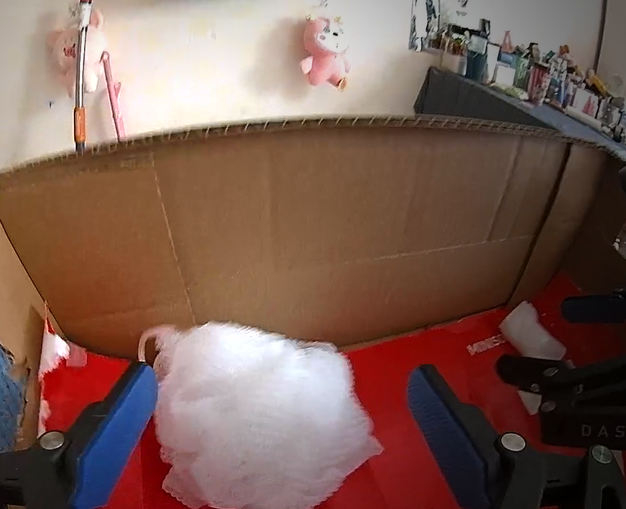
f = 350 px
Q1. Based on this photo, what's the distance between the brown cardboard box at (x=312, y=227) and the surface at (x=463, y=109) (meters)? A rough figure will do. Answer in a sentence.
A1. In the real scene, the brown cardboard box at (x=312, y=227) and the surface at (x=463, y=109) are separated by 1.12 metres, point to point.

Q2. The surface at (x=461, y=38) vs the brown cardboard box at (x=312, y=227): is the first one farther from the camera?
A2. Yes

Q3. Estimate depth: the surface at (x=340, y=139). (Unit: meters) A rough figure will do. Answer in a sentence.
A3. The surface at (x=340, y=139) is at a depth of 0.12 metres.

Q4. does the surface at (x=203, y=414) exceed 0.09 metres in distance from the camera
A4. Yes

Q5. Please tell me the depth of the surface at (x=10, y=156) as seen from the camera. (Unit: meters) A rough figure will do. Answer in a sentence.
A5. The estimated depth of the surface at (x=10, y=156) from the camera is 0.84 metres.

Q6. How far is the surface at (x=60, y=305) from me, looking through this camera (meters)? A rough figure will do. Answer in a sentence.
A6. The surface at (x=60, y=305) lies at roughly 0.13 metres from the camera.

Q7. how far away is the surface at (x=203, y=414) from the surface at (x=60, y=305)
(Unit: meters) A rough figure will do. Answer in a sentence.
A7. The distance separating the surface at (x=60, y=305) and the surface at (x=203, y=414) is roughly 0.08 metres.

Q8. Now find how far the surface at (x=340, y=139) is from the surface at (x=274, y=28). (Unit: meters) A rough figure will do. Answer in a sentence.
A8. Taking depth into account, the surface at (x=274, y=28) and the surface at (x=340, y=139) are 1.04 metres apart.

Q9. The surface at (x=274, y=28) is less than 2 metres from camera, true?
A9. Yes

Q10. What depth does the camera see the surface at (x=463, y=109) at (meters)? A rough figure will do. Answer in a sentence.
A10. The estimated depth of the surface at (x=463, y=109) from the camera is 1.03 metres.

